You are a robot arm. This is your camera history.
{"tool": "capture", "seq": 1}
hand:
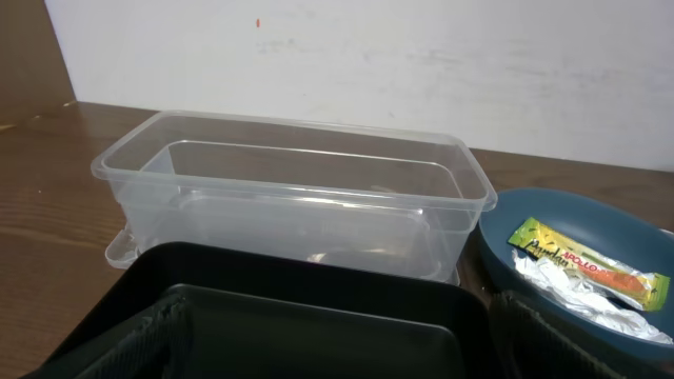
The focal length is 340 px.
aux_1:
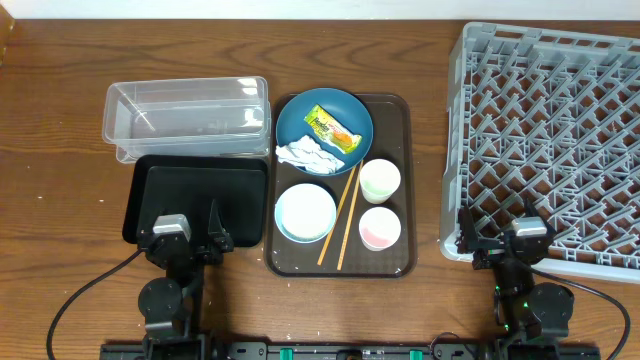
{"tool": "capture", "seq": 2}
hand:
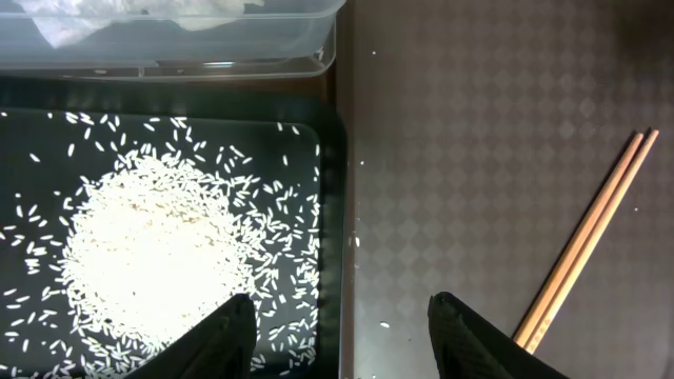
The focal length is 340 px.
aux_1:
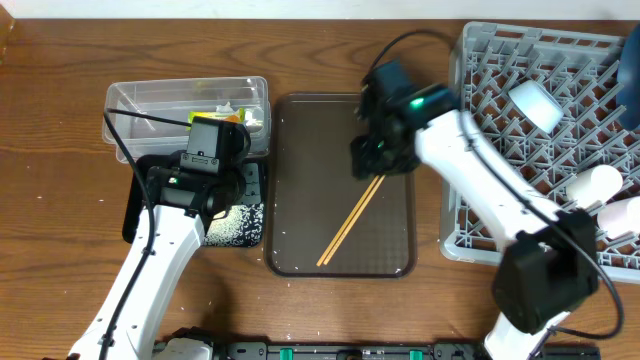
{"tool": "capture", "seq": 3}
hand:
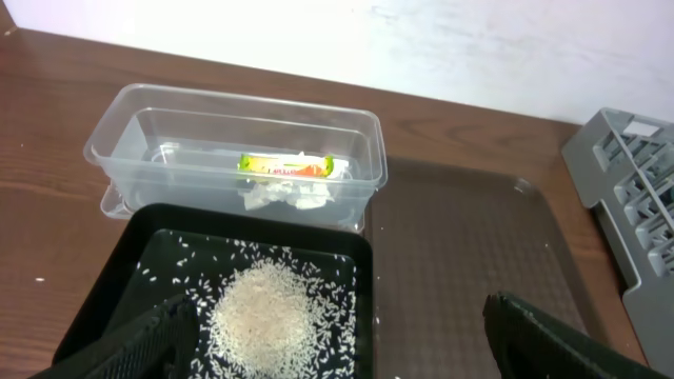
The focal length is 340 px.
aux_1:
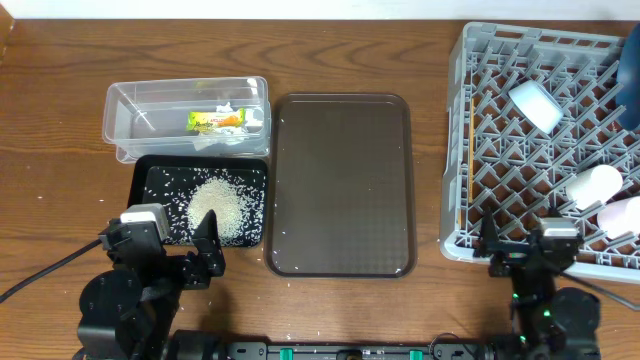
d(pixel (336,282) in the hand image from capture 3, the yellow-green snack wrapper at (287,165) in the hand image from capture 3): 17.1 centimeters
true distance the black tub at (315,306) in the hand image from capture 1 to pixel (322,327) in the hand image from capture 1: 2.1 centimeters
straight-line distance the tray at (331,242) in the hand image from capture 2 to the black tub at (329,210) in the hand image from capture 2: 2.1 centimeters
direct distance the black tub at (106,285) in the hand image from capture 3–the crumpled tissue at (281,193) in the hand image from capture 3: 19.5 centimeters
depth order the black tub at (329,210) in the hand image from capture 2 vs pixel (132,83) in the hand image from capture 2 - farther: the black tub at (329,210) in the hand image from capture 2
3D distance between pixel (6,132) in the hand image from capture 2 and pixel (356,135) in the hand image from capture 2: 20.7 centimeters
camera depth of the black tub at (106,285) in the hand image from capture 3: 33.2 centimeters
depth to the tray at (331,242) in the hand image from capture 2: 22.5 centimeters
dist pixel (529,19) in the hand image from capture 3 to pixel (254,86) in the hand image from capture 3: 49.1 centimeters
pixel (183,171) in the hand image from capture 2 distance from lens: 21.2 centimeters
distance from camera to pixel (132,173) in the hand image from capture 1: 25.7 centimeters
